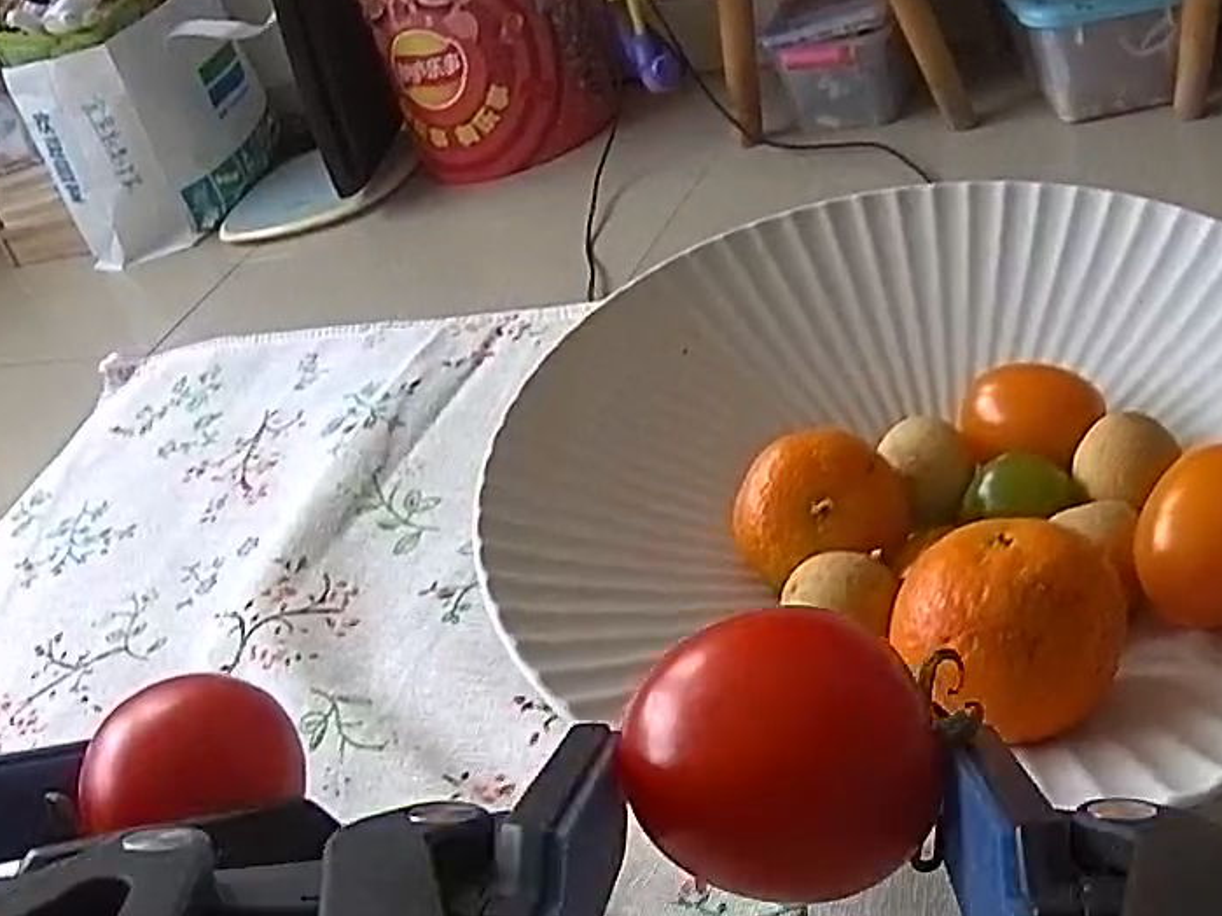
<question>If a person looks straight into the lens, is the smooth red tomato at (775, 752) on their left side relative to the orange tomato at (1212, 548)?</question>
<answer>no</answer>
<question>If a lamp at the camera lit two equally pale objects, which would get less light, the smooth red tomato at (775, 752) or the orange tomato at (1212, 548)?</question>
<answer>the orange tomato</answer>
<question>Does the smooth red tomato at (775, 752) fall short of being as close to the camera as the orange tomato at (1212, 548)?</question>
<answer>no</answer>
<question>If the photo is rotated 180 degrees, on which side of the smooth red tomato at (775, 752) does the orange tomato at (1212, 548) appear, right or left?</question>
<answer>left</answer>
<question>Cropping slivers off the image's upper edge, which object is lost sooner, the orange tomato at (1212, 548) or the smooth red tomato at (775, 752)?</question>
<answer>the orange tomato</answer>
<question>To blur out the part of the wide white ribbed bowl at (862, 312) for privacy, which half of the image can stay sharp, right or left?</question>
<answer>left</answer>
